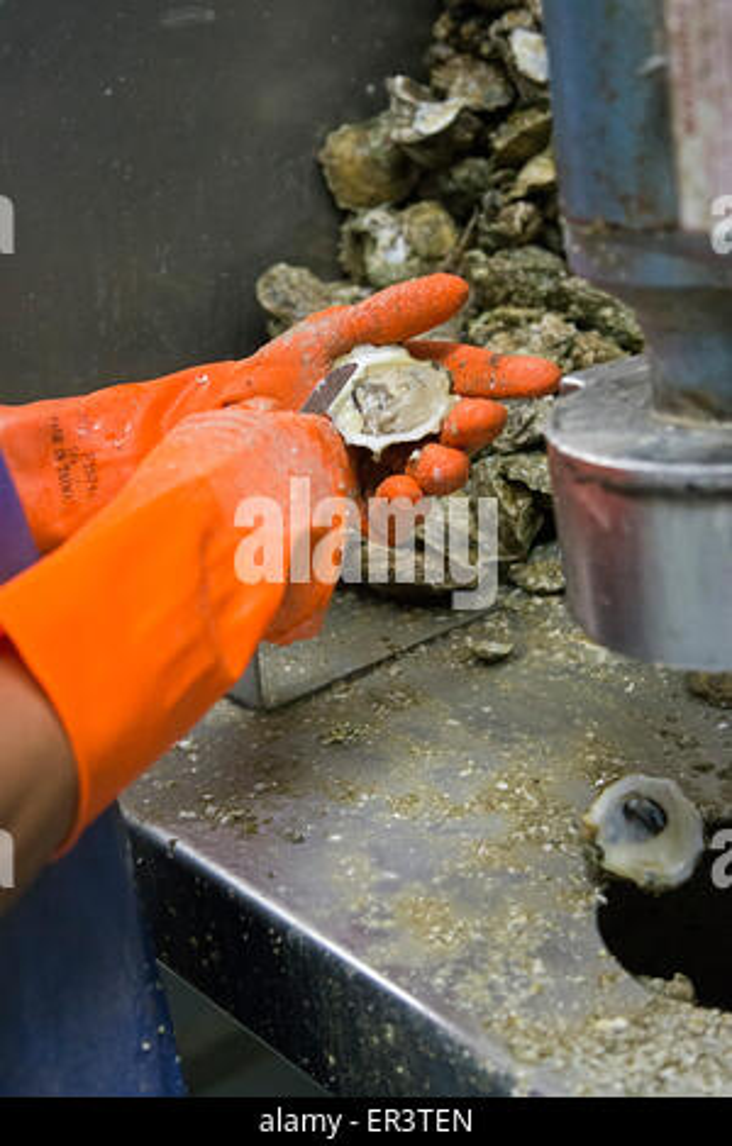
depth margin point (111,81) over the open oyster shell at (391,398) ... 0.9 ft
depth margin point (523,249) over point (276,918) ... 1.4 ft
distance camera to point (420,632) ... 4.8 ft
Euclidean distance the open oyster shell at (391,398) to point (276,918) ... 1.0 ft
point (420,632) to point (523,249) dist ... 1.1 ft
